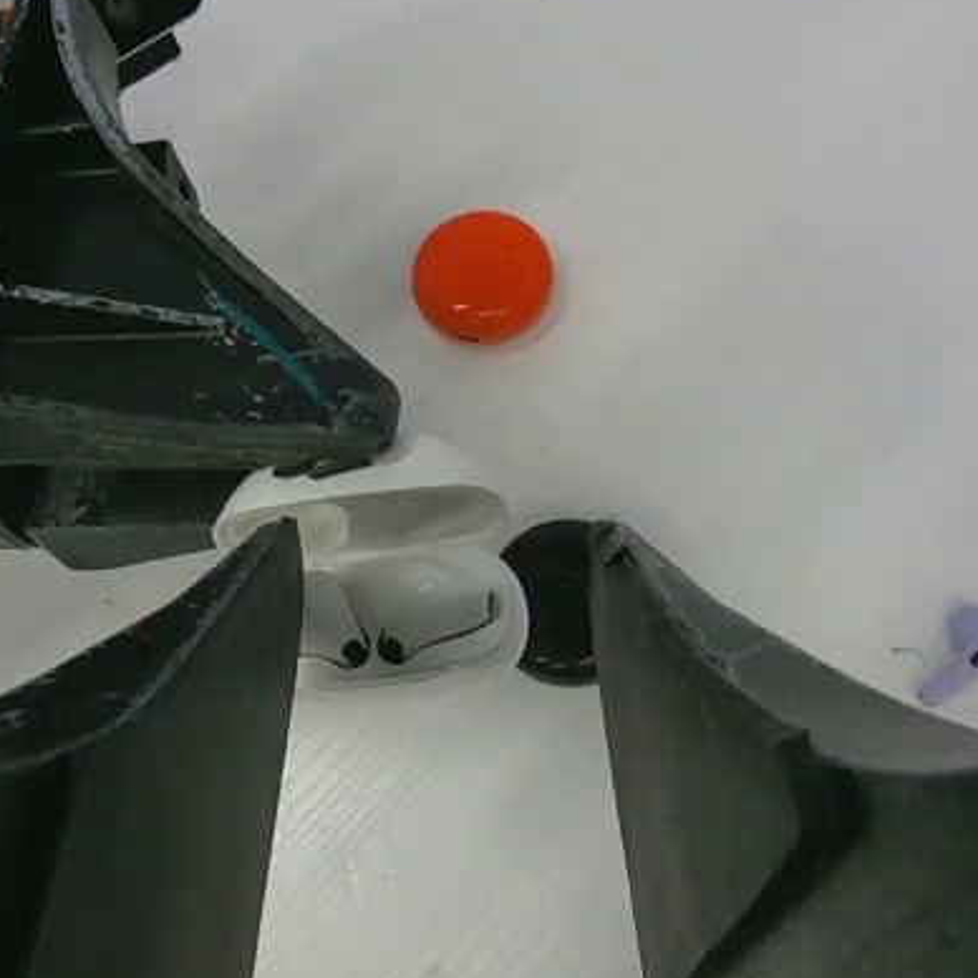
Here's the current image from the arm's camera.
1. Putting the red disc and the lavender earbud located at (976, 633) in a lunchbox without changing their sideways order in the image, on which side does the red disc end up: left or right?
Left.
2. If things can only be pushed rightward in the camera's view, which of the red disc or the lavender earbud located at (976, 633) should be pushed to widen the gap between them?
The lavender earbud.
